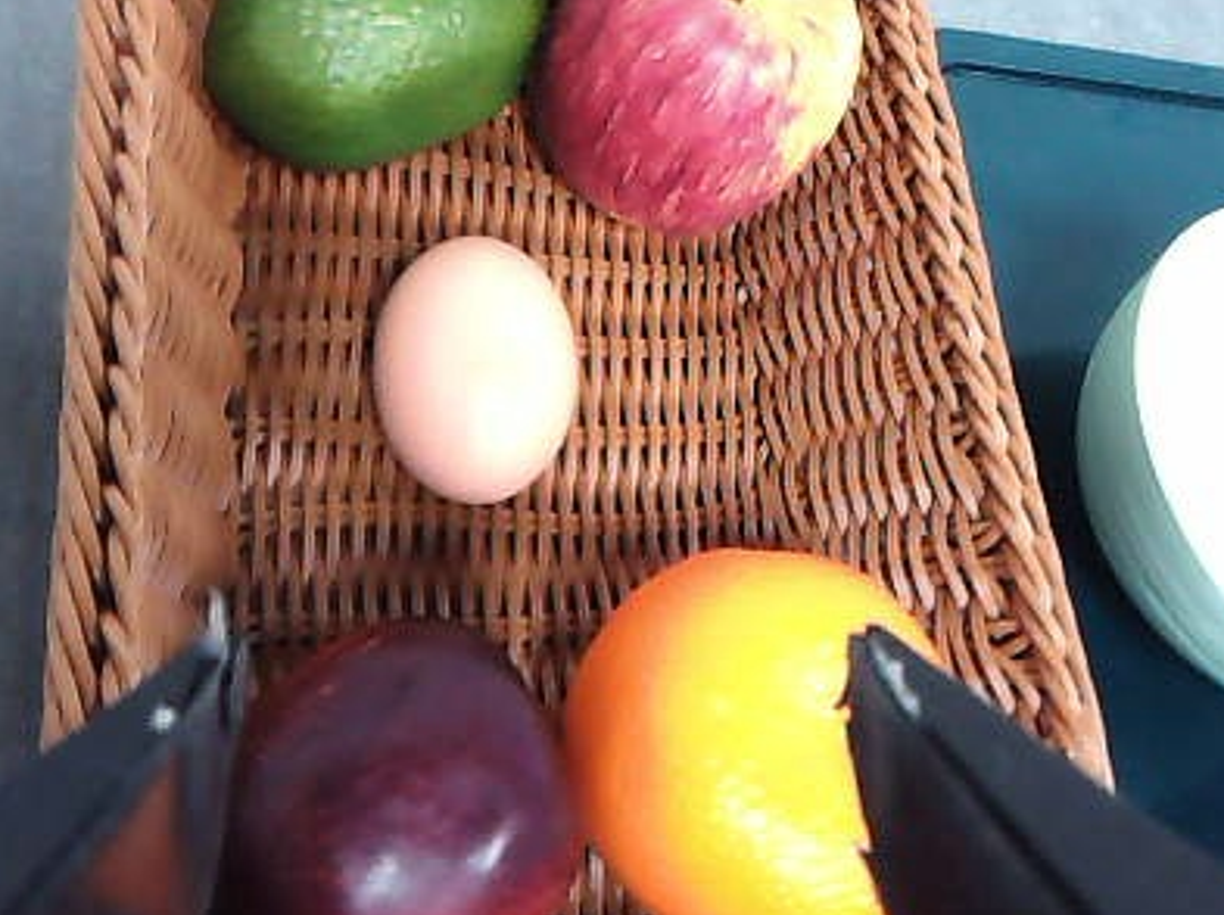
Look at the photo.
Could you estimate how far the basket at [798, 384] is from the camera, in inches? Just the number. 13.6
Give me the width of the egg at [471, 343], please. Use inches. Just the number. 1.7
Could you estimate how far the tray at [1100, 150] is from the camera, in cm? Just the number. 44.3
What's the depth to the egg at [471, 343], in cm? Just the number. 29.1
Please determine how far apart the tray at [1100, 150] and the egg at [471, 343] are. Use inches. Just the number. 9.8
